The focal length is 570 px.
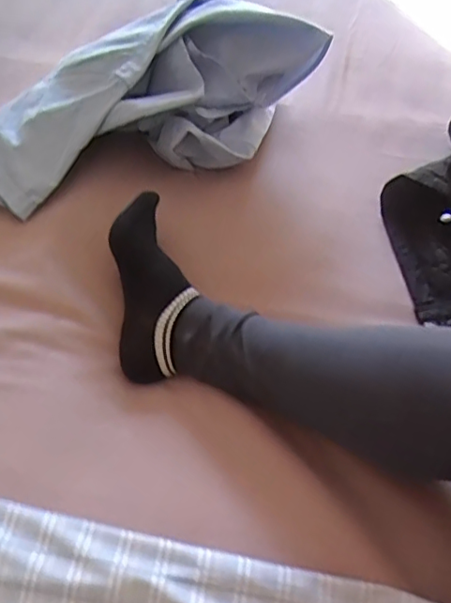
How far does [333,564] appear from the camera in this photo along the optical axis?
493 mm

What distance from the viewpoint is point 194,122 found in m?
0.74

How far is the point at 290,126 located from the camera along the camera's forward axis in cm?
84.0

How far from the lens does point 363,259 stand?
70.7 cm

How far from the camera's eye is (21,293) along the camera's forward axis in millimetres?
661

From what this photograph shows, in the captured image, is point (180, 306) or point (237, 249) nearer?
point (180, 306)

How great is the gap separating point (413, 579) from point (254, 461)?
16.7cm

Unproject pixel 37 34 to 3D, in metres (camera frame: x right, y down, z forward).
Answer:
(-0.319, -0.451, 0.950)

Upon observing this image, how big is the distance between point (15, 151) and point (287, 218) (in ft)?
1.19

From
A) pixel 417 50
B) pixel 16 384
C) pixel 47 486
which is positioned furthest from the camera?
pixel 417 50

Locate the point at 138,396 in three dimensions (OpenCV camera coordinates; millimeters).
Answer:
(-93, 101, 602)

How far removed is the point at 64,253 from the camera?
69.5 cm

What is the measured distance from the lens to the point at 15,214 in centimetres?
72.1

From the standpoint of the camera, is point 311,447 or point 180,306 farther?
point 180,306

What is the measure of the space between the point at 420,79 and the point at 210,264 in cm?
58.8

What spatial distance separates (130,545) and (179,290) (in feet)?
0.88

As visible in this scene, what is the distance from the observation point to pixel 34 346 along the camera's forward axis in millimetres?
621

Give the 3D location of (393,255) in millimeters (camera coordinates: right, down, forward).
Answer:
(206, -57, 702)

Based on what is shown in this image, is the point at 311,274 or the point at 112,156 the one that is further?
the point at 112,156

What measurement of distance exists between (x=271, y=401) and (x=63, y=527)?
8.73 inches

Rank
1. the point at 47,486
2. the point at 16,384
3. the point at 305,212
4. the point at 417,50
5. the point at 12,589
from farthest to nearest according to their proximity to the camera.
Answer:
the point at 417,50, the point at 305,212, the point at 16,384, the point at 47,486, the point at 12,589

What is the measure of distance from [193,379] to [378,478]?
0.696ft

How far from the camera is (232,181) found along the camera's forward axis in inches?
30.07
